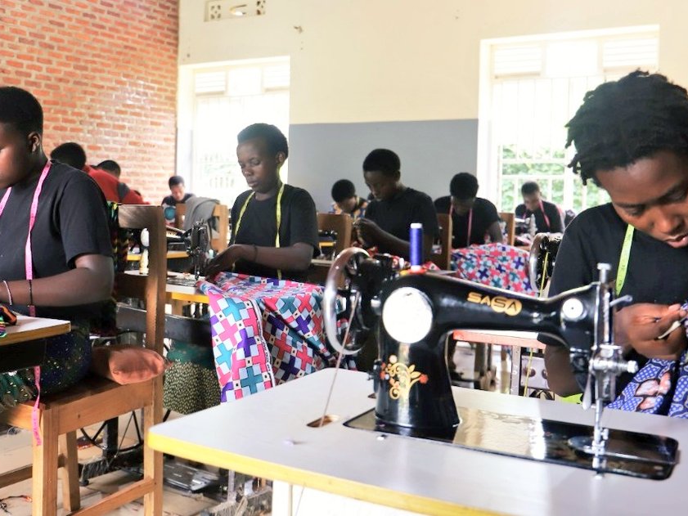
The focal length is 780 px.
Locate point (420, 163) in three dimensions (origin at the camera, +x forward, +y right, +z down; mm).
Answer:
(8004, 794, -980)

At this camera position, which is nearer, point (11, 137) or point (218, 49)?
point (11, 137)

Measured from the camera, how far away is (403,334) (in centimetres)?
127

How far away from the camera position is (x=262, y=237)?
324 cm

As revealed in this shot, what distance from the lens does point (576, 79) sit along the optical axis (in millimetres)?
7333

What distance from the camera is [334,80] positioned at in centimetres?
846

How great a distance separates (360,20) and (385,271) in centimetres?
737

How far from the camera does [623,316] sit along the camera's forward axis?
1285mm

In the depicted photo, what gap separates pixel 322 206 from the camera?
8612mm

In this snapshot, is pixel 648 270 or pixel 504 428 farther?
pixel 648 270

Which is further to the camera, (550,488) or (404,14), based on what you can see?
(404,14)

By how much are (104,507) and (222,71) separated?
796 cm

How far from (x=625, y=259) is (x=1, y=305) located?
1387 mm

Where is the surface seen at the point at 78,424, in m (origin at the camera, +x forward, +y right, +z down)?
(2.14, -0.72, 0.45)

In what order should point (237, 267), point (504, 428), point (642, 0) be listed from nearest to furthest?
1. point (504, 428)
2. point (237, 267)
3. point (642, 0)

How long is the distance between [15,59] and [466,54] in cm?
442

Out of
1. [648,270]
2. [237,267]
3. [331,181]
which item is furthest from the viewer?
[331,181]

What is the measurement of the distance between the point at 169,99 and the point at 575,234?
8.55 metres

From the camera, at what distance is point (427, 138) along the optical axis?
790 cm

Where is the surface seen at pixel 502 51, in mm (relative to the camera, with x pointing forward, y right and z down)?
(7676, 1576, -2048)

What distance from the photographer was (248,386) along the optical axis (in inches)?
99.3

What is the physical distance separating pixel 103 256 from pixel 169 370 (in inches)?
33.1

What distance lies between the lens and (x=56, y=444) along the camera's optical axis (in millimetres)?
2052
